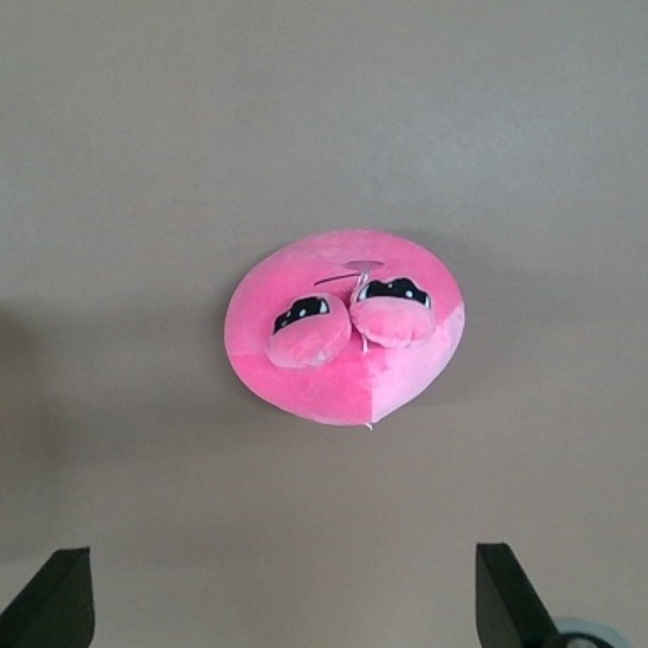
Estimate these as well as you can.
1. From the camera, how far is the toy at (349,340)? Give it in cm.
44.1
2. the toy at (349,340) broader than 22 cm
no
